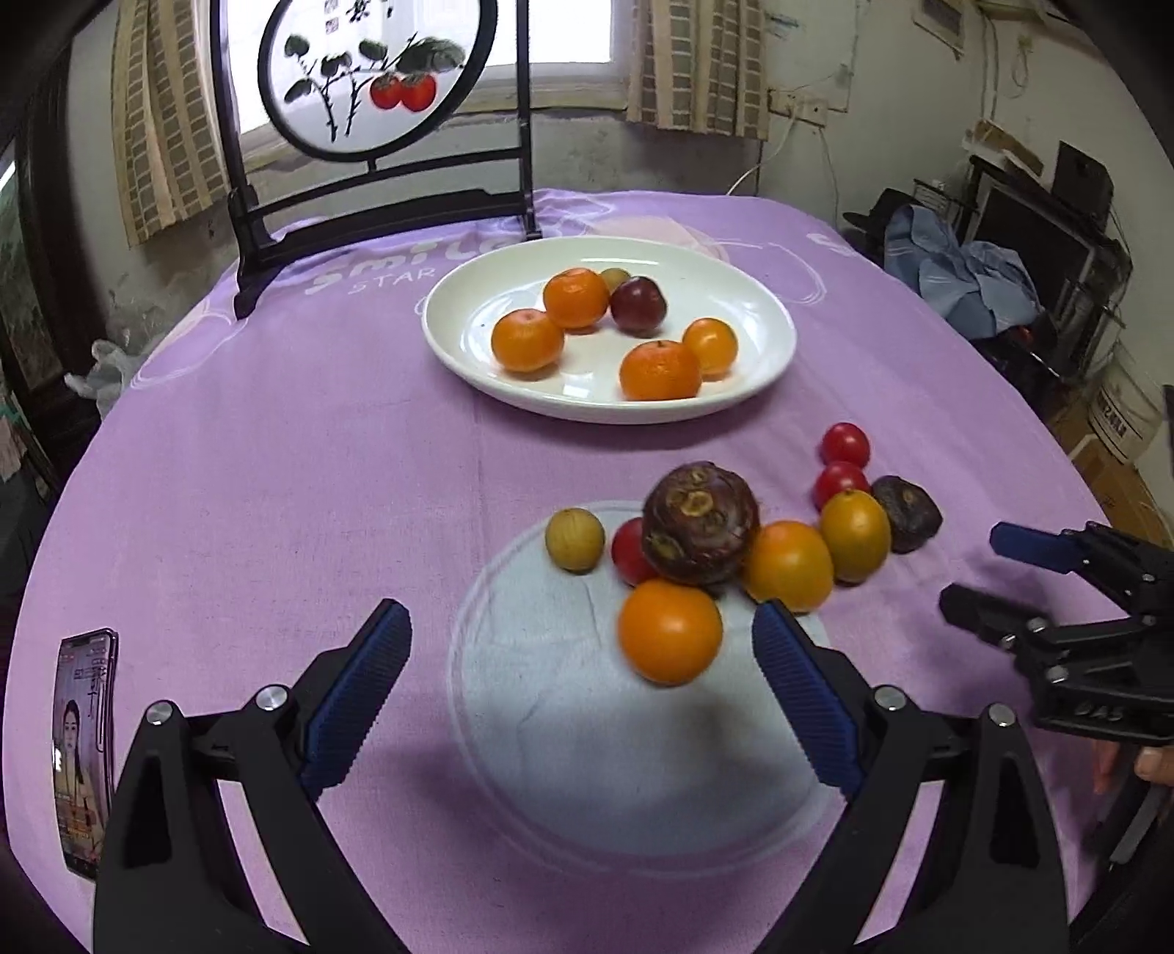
the small tan fruit at pixel 574,540 breadth: 1.0 inches
the cloth z distance from camera: 5.3 inches
estimated width of the big brown fruit at pixel 701,522: 1.6 inches
